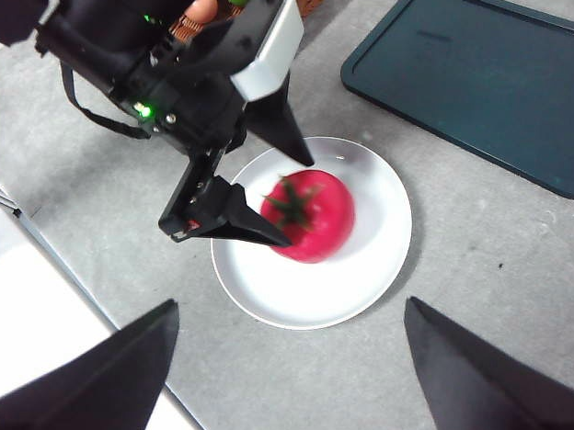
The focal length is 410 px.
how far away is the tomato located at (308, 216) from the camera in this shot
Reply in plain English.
Somewhere near 331 millimetres.
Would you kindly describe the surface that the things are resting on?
They are resting on a grey, slightly mottled surface that looks like concrete or stone.
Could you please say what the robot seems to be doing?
A black robot gripper seems to be picking up a tomato or setting it down.
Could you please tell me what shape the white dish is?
Round and shallow
